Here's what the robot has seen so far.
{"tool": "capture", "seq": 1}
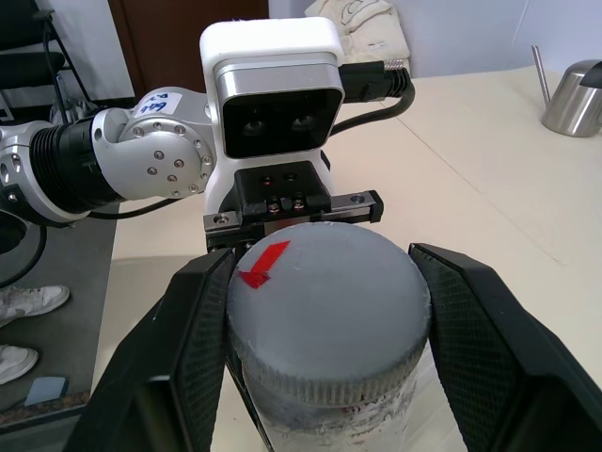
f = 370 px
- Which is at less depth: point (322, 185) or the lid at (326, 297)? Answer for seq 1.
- The lid at (326, 297).
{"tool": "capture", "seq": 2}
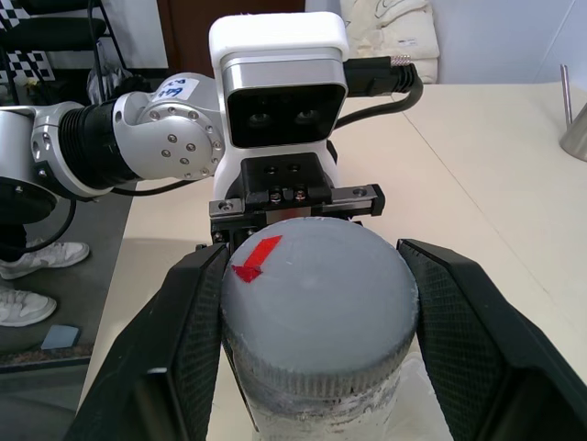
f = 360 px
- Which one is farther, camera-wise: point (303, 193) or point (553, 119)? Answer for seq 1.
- Point (553, 119).
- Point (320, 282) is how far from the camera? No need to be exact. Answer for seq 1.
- ~87 millimetres.
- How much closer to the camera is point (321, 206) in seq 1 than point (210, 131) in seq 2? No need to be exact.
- 71 millimetres.
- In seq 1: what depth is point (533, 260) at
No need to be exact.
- ~349 millimetres.
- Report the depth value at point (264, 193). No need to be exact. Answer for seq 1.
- ~146 millimetres.
